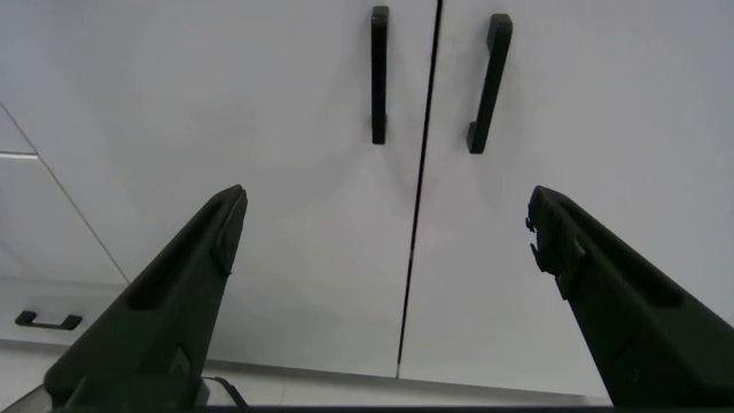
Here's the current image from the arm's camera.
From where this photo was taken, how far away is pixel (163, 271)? 0.082 meters
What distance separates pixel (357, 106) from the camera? 0.304 meters
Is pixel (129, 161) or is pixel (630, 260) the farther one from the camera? Pixel (129, 161)
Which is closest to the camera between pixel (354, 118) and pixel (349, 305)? Pixel (354, 118)
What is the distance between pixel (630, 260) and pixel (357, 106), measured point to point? 0.247 meters
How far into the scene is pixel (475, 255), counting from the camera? 0.419 meters
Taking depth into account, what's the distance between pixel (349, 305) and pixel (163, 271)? 0.444 meters
